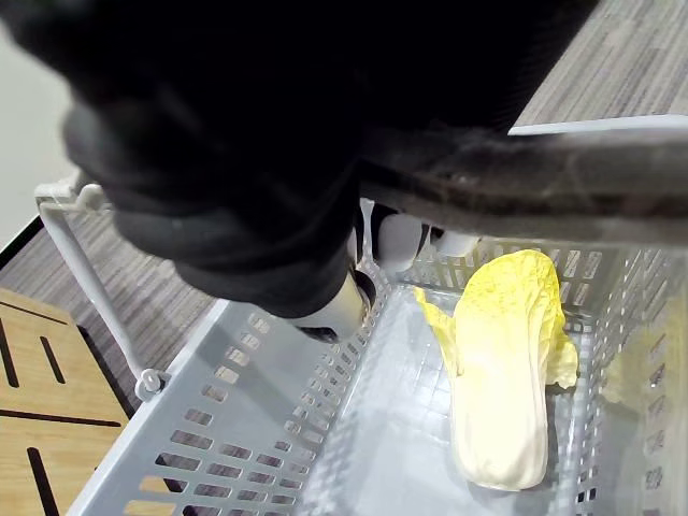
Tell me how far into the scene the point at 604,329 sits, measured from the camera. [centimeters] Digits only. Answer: 24.2
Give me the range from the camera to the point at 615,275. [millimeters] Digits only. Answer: 233
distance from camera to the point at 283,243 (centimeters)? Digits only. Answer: 6.0
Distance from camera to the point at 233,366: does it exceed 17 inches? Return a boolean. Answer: false
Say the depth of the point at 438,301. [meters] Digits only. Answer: 0.334
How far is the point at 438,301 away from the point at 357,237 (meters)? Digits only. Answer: 0.259
